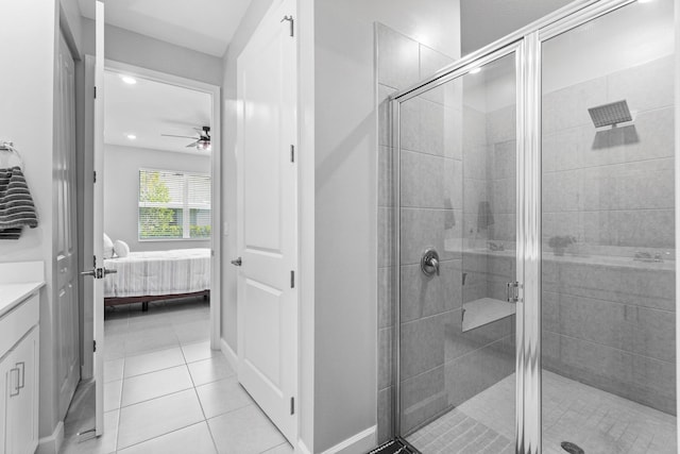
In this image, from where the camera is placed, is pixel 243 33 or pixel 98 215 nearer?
pixel 98 215

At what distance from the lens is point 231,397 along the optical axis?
2.16 m

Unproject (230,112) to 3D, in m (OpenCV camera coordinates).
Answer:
(-0.97, -1.01, 2.77)

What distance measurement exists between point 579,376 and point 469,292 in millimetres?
468

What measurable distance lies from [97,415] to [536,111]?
99.4 inches

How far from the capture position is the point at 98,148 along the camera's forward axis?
1674 millimetres

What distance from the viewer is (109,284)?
4012 mm

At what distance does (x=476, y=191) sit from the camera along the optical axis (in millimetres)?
1357

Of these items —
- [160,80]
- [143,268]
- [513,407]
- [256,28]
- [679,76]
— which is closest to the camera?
[679,76]

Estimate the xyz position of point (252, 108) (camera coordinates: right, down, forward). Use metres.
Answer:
(-0.59, -0.79, 2.12)

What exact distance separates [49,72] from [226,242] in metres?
1.62

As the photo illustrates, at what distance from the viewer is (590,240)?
3.39ft

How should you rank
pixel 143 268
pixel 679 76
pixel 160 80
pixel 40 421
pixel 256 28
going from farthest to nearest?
pixel 143 268 > pixel 160 80 > pixel 256 28 > pixel 40 421 > pixel 679 76

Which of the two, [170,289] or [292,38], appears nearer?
[292,38]

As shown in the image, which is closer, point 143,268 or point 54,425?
point 54,425

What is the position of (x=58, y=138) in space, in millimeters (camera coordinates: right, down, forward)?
(-1541, -484, 1731)

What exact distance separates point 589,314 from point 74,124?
312 centimetres

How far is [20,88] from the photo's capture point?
5.00ft

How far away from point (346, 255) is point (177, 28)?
2.42 m

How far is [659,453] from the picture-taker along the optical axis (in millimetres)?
936

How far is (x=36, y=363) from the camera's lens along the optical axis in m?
1.46

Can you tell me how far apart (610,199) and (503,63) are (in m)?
0.64

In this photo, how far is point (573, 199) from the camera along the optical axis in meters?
1.06
